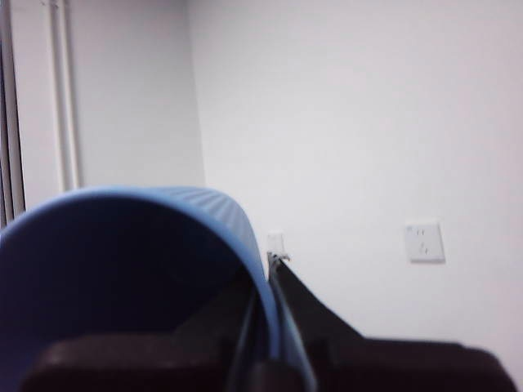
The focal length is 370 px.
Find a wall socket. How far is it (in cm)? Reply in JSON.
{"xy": [423, 242], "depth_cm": 87.8}
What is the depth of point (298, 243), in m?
1.170
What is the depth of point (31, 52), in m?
1.240
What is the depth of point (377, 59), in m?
0.954
